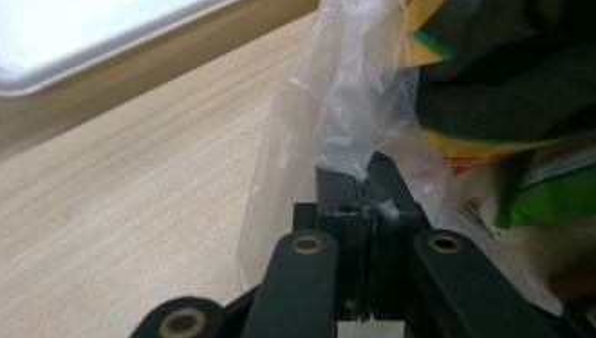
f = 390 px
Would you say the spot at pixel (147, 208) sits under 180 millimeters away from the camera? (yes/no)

Yes

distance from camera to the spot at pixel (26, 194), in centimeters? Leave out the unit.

14.5

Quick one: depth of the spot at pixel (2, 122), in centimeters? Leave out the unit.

15.4

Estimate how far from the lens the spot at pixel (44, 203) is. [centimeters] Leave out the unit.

14.4

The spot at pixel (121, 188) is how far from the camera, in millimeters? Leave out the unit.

149

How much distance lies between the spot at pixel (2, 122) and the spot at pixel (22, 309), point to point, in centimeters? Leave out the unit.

7.1

